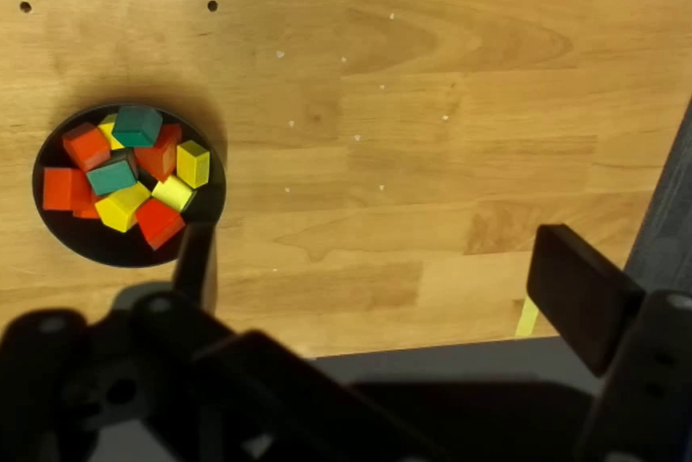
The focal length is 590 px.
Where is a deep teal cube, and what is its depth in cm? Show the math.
Pixel: (138, 118)
Endpoints: (116, 121), (158, 132)
Size in pixels = √((158 - 116)² + (132 - 121)²) = 43 px
Actual size ≈ 3.9 cm
Depth = focal length · actual size / size in pixels = 590 · 3.9 / 43 = 53.5 cm
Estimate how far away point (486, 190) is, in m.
0.664
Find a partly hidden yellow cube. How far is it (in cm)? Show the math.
Pixel: (117, 206)
Endpoints: (102, 222), (150, 193)
Size in pixels = √((150 - 102)² + (222 - 193)²) = 56 px
Actual size ≈ 5.3 cm
Depth = focal length · actual size / size in pixels = 590 · 5.3 / 56 = 55.8 cm
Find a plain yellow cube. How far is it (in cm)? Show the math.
Pixel: (192, 154)
Endpoints: (193, 142), (193, 187)
Size in pixels = 187 - 142 = 45 px
Actual size ≈ 4.3 cm
Depth = focal length · actual size / size in pixels = 590 · 4.3 / 45 = 56.4 cm
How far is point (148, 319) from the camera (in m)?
0.109
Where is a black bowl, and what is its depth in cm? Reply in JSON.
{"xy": [117, 248], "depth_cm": 58.5}
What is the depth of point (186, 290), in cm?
12.4
